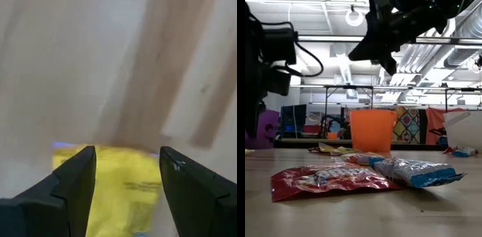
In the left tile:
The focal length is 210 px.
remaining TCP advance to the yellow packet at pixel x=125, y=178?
0.7 in
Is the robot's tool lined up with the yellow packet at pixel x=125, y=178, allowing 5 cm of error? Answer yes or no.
yes
